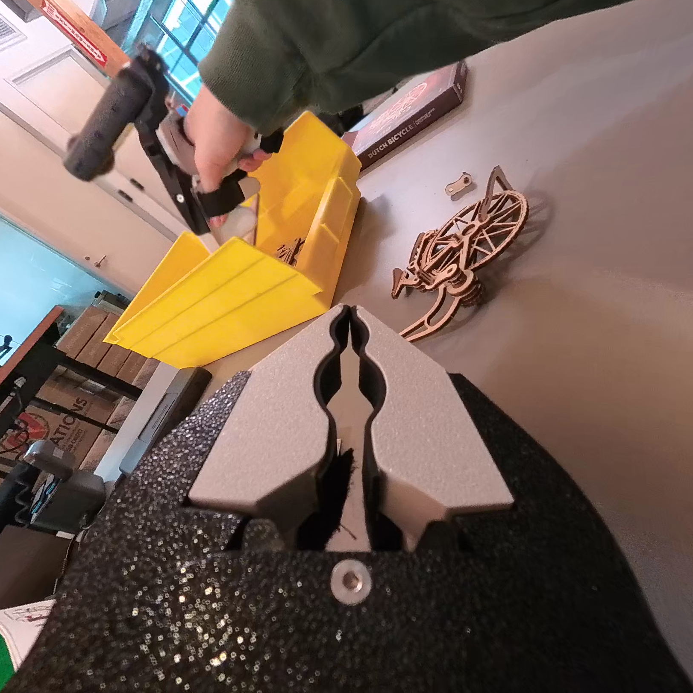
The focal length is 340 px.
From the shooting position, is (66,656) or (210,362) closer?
(66,656)

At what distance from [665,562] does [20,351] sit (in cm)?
175.4

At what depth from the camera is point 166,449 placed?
2.92 inches

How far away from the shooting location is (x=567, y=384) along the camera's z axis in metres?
0.143

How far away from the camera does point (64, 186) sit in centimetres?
351.1

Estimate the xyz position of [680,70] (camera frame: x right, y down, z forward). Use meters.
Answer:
(0.191, -0.158, 0.194)

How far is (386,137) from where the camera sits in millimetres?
413

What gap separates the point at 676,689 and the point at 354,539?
0.459ft

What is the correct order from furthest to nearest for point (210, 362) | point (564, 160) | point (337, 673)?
point (210, 362), point (564, 160), point (337, 673)

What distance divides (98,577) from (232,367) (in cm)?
33.8

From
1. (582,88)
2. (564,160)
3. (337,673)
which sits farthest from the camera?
(582,88)

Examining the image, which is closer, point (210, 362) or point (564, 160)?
point (564, 160)

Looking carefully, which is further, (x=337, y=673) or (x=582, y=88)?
(x=582, y=88)

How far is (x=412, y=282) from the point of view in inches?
9.03

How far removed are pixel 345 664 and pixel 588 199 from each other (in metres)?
0.230

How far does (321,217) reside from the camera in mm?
301

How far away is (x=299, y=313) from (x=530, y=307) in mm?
189

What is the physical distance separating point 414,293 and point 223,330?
196mm

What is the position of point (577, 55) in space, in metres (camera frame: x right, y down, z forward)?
(0.184, -0.232, 0.270)

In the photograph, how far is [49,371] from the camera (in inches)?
54.04

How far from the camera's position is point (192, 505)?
6.4 cm

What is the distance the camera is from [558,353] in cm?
15.3

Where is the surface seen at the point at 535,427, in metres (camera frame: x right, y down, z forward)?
(0.078, 0.033, 0.143)
